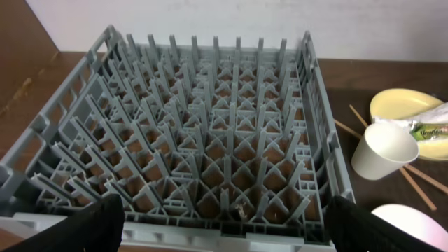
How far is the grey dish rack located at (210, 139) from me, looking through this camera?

Approximately 0.442 metres

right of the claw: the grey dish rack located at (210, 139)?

No

